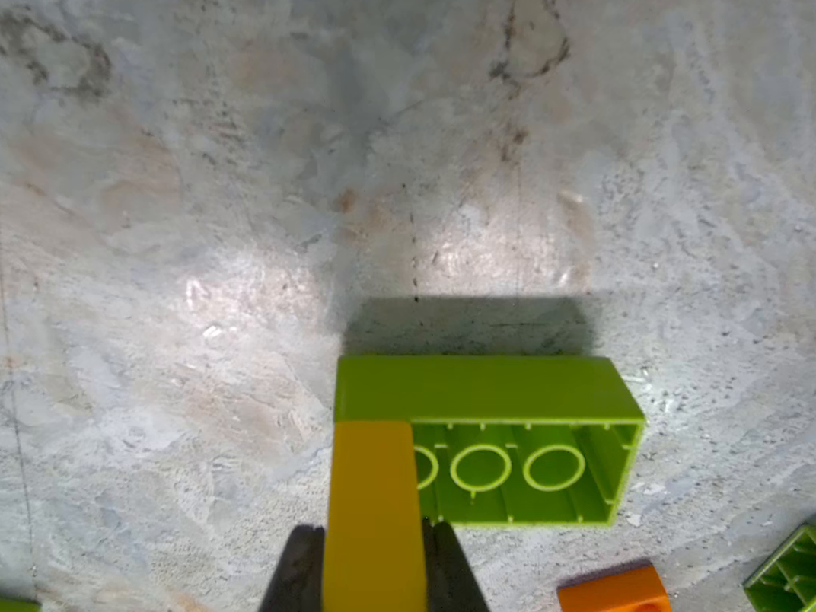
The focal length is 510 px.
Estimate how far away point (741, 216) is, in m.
0.11
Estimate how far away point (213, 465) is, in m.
0.14
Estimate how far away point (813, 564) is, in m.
0.16
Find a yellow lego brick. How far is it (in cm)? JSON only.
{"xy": [373, 598], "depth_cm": 7.1}
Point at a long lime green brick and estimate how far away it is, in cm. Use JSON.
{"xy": [525, 427], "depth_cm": 11.2}
